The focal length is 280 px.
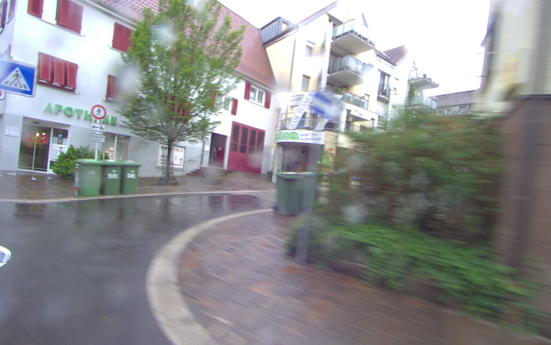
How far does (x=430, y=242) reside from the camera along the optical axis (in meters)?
3.87

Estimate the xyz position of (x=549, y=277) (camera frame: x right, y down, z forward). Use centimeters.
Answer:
(302, 103, 313)

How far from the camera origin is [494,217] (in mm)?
3714

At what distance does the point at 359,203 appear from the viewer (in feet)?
15.3

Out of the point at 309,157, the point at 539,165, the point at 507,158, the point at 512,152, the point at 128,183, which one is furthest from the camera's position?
the point at 309,157

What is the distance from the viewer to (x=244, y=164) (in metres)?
21.9

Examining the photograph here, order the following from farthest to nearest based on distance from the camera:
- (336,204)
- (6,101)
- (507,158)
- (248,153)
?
(248,153) > (6,101) > (336,204) > (507,158)

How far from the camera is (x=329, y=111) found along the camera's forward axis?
4.36 metres

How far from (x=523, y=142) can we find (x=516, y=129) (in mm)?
234

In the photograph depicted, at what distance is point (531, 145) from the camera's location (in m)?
3.12

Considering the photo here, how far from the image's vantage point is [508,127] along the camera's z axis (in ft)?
12.9

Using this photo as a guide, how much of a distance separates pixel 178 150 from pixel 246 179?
458 centimetres

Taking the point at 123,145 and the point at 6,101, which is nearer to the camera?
the point at 6,101

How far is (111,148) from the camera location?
15.1m

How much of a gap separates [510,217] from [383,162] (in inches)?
64.6

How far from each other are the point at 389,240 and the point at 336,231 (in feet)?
2.52

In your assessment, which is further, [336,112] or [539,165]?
[336,112]

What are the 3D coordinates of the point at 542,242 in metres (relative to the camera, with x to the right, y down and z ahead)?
(2.82, 0.63, 3.00)

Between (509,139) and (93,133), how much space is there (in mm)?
15865

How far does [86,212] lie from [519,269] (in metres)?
9.83

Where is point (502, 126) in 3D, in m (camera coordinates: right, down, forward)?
(3.19, -0.72, 3.99)

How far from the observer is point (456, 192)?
3.71m

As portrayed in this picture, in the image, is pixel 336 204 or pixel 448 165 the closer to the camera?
pixel 448 165
